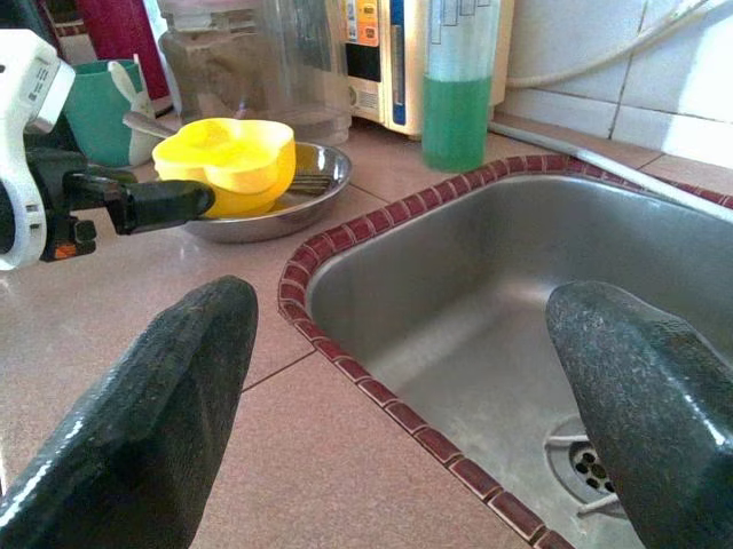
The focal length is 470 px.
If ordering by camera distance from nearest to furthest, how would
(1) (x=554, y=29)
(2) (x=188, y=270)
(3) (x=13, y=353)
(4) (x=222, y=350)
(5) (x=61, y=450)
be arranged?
(5) (x=61, y=450), (4) (x=222, y=350), (3) (x=13, y=353), (2) (x=188, y=270), (1) (x=554, y=29)

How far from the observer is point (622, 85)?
449 mm

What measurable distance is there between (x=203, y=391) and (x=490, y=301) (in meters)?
0.432

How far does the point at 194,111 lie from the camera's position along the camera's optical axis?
49.7 centimetres

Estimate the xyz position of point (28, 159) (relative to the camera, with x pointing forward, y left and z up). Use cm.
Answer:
(22.6, 16.9, 5.5)

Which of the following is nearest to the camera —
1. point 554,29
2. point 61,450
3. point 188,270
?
point 61,450

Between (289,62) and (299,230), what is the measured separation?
224 millimetres

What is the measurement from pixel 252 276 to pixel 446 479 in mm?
179

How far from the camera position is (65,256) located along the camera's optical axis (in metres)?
0.250

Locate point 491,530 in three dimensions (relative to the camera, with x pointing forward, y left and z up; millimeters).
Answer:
(162, -44, -92)

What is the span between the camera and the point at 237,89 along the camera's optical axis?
1.578 feet

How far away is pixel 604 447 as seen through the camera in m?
0.080

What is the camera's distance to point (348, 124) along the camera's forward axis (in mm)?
490

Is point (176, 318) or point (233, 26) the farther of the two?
point (233, 26)

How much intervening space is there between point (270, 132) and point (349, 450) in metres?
0.258

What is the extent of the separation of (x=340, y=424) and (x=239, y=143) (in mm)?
246

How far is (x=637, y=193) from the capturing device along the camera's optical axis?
388mm

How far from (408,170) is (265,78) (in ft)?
0.625

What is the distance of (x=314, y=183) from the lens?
0.374 metres

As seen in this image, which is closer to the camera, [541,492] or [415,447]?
[415,447]

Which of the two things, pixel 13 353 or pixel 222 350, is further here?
pixel 13 353

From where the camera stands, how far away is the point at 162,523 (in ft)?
0.204

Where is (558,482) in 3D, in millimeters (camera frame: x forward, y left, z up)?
(339, -141, -157)
